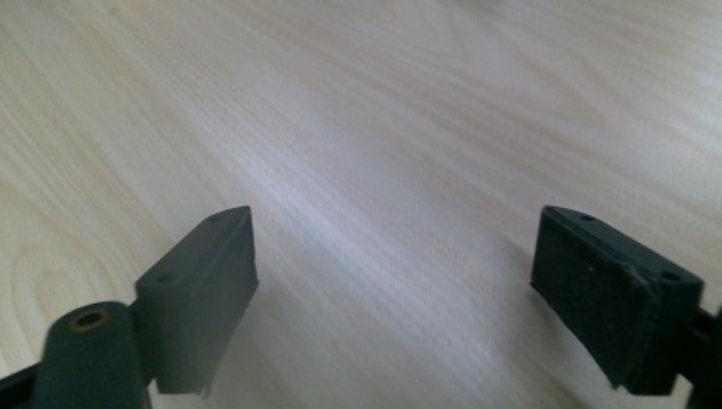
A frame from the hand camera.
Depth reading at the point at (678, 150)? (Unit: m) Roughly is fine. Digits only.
0.13
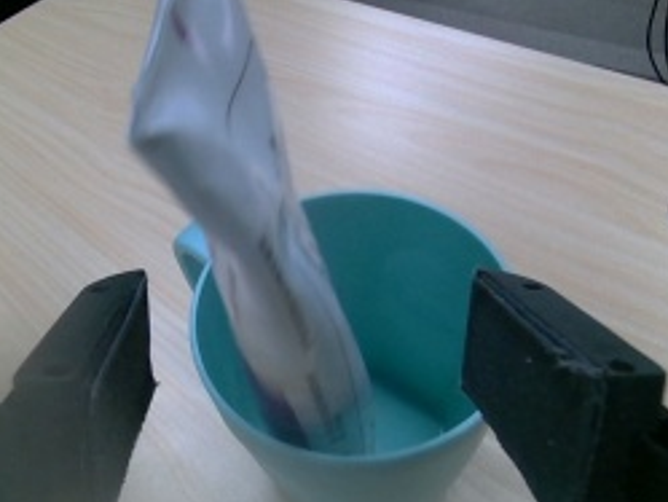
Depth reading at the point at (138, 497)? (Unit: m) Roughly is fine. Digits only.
0.22
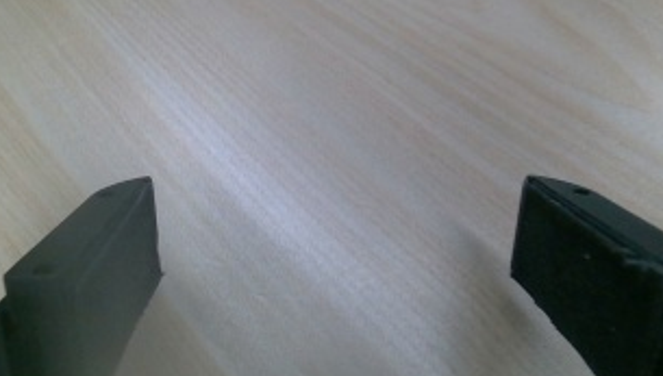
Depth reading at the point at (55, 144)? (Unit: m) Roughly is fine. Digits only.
0.12
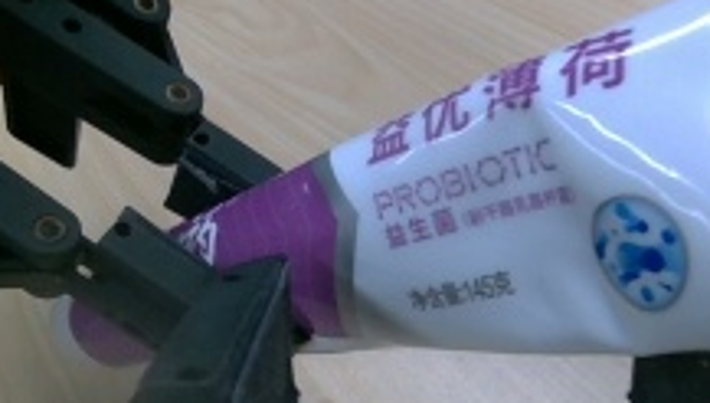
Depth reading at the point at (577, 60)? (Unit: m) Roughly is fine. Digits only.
0.08
